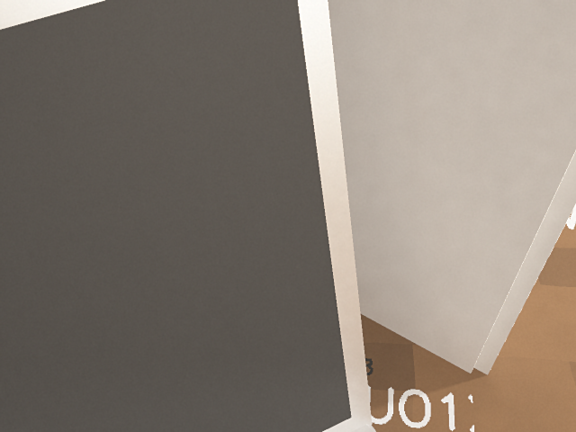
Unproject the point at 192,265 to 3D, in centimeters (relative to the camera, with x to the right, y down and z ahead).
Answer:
(-2.9, 1.5, 22.4)

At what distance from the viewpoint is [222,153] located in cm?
20.9

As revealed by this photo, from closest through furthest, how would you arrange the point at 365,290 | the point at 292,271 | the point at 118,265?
1. the point at 118,265
2. the point at 292,271
3. the point at 365,290

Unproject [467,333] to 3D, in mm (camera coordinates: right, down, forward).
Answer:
(76, 49, 310)

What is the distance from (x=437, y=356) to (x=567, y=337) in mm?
62

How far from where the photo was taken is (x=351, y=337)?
0.27m

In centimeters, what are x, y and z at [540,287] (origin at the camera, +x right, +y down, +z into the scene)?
(12.3, 3.5, 35.9)

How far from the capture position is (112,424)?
242mm

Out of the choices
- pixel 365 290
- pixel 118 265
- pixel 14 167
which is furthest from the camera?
pixel 365 290

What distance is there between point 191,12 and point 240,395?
138 mm

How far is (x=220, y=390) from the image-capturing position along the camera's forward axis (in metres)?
0.26

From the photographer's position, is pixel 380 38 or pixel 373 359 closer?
pixel 380 38

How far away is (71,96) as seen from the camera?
18.3cm

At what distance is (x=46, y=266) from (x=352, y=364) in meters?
0.13

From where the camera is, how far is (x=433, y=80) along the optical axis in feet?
0.74

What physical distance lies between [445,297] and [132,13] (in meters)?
0.18

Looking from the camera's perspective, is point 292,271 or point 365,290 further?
point 365,290

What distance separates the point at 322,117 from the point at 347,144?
52mm

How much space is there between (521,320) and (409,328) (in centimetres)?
5.7

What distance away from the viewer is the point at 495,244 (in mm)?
262

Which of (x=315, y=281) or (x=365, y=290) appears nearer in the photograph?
(x=315, y=281)

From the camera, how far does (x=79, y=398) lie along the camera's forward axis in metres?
0.23

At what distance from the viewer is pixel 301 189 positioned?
8.99 inches
